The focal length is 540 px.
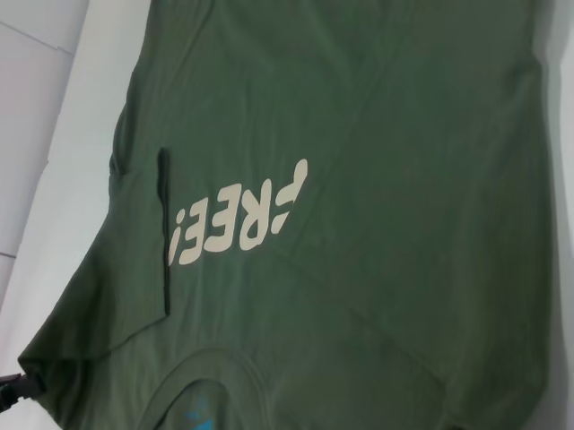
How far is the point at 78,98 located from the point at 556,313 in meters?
0.843

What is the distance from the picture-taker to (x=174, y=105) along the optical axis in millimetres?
555

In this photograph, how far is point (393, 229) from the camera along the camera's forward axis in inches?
10.87

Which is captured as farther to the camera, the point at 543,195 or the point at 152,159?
the point at 152,159

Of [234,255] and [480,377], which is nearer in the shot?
[480,377]

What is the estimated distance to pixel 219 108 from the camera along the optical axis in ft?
1.554

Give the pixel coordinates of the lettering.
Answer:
[231,215]

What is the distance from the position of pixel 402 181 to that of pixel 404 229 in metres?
0.026

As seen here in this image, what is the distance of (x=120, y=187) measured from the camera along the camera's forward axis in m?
0.582

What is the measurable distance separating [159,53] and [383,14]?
37.9cm

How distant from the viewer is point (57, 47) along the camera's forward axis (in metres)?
1.001

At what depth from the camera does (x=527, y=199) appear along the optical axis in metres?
0.227

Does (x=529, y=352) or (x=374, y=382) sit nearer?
(x=529, y=352)

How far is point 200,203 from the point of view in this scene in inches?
17.76

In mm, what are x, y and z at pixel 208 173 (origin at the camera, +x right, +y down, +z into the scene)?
(-70, -37, 455)

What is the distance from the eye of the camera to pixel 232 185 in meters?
0.420

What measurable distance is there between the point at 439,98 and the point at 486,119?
0.108 feet

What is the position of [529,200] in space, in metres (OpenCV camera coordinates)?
(0.098, -0.007, 0.226)
